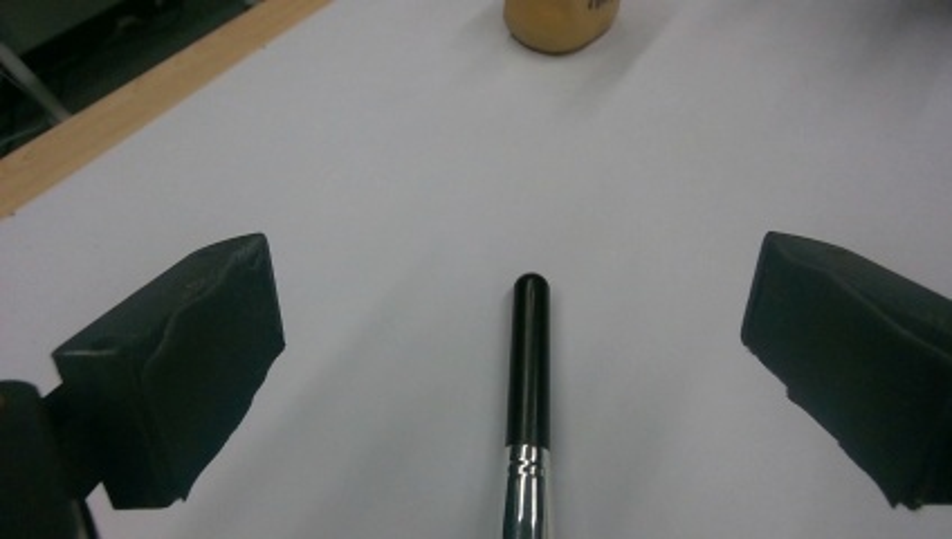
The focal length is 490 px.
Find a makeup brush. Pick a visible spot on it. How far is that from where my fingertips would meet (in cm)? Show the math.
Where the fingertips would meet: at (519, 278), depth ≈ 11.2 cm
Makeup brush: at (528, 380), depth ≈ 19.2 cm
Ahead = object depth - fingertip depth = 19.2 - 11.2 = 8.0 cm
Right of the fingertips ≈ 1.1 cm
Down from the fingertips ≈ 4.2 cm
Straight-line distance = sqrt(ahead^2 + right^2 + down^2) = sqrt(8.0^2 + 1.1^2 + 4.2^2) = 9.1 cm
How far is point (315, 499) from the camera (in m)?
0.19
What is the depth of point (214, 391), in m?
0.07
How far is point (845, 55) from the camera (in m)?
0.32
